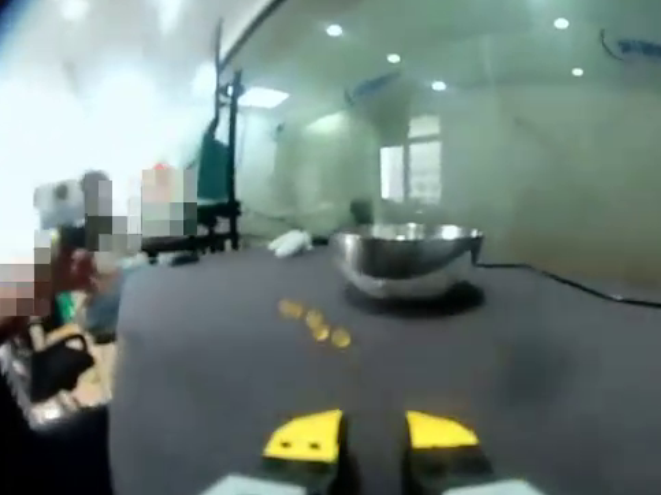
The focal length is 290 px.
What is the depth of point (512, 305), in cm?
34.7
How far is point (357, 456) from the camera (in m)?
0.132
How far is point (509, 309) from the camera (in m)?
0.335
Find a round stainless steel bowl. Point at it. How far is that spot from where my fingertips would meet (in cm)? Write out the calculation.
Where the fingertips would meet: at (397, 398), depth ≈ 12.8 cm
Round stainless steel bowl: at (393, 261), depth ≈ 29.2 cm
Ahead = object depth - fingertip depth = 29.2 - 12.8 = 16.4 cm
Right of the fingertips ≈ 0.9 cm
Down from the fingertips ≈ -7.6 cm
Straight-line distance = sqrt(ahead^2 + right^2 + down^2) = sqrt(16.4^2 + 0.9^2 + (-7.6)^2) = 18.1 cm
